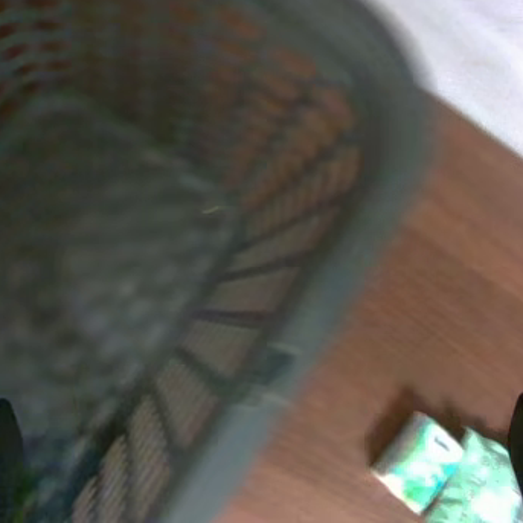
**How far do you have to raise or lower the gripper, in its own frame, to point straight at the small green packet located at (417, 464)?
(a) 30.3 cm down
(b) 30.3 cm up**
(a)

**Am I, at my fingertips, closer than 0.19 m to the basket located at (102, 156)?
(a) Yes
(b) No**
(b)

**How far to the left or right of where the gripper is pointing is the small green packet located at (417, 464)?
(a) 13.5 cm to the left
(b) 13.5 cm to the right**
(b)

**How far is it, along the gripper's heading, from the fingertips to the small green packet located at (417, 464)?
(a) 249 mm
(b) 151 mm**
(a)

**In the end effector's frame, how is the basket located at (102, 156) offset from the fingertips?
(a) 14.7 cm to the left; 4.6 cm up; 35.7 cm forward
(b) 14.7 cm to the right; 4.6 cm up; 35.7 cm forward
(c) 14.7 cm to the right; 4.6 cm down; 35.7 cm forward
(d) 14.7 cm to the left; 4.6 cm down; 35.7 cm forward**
(d)

